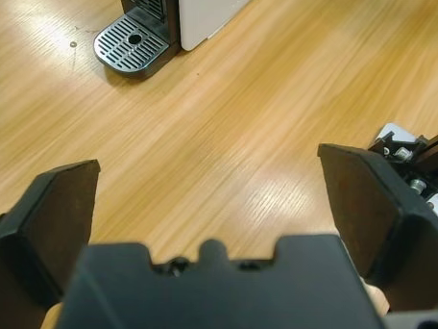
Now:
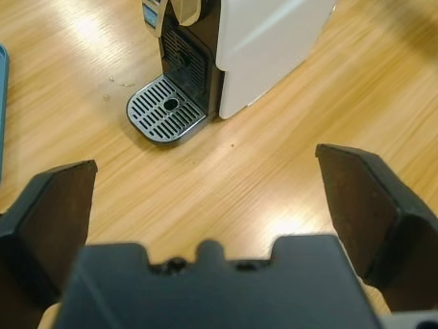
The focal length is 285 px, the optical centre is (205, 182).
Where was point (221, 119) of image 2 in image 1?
[184, 51]
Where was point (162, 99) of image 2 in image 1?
[126, 35]
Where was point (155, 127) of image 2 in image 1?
[122, 60]
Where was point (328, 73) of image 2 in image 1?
[278, 5]
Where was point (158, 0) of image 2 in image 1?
out of view
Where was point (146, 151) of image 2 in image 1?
[117, 87]
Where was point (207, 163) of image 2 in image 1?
[176, 91]
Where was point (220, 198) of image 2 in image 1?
[191, 119]
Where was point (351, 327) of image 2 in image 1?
on the gripper
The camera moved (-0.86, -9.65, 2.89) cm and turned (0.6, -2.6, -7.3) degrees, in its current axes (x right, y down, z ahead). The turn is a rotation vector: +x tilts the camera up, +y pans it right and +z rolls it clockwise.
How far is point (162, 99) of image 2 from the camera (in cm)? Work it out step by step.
Same point in image 1: (126, 35)
Lens distortion: small
Without the rotation = (126, 35) rotated by (-0.6, 2.6, 7.3) degrees = (159, 32)
Parallax in y = 32 − 99 = -67 px
Pixels from centre = 32 − 182 = -150 px
Depth = (focal length × move down − pixels from centre × move ahead) / parallax = (285 × (-9.65) − (-150) × 2.89) / (-67) = (-2750.25 − (-433.5)) / (-67) = -2316.75 / (-67) = 34.6 cm
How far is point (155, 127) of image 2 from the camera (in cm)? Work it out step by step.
Same point in image 1: (122, 60)
Lens distortion: small
Without the rotation = (122, 60) rotated by (-0.6, 2.6, 7.3) degrees = (152, 56)
Parallax in y = 56 − 127 = -71 px
Pixels from centre = 56 − 182 = -126 px
Depth = (focal length × move down − pixels from centre × move ahead) / parallax = (285 × (-9.65) − (-126) × 2.89) / (-71) = (-2750.25 − (-364.14)) / (-71) = -2386.11 / (-71) = 33.6 cm
